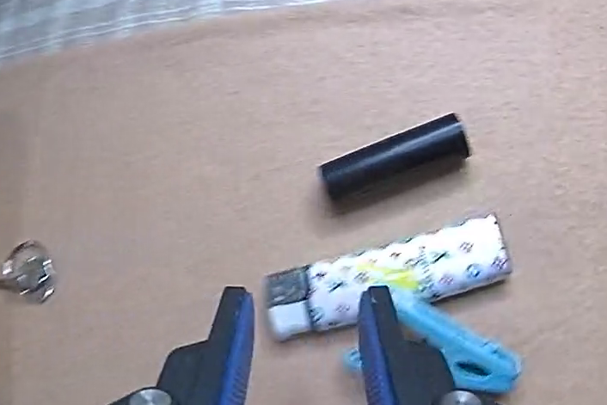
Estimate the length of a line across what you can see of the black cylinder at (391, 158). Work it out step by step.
Real size ≈ 5.2 cm
Endpoints: (321, 184), (465, 133)
Size in the image = √((465 - 321)² + (184 - 133)²) = 153 px
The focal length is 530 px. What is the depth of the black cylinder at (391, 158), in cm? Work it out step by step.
Depth = focal length × real size / size in the image = 530 × 5.2 / 153 = 18.0 cm
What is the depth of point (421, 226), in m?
0.183
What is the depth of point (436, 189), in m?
0.185
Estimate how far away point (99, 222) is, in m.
0.218
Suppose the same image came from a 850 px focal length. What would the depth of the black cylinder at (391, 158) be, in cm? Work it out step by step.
Depth = focal length × real size / size in the image = 850 × 5.2 / 153 = 28.9 cm
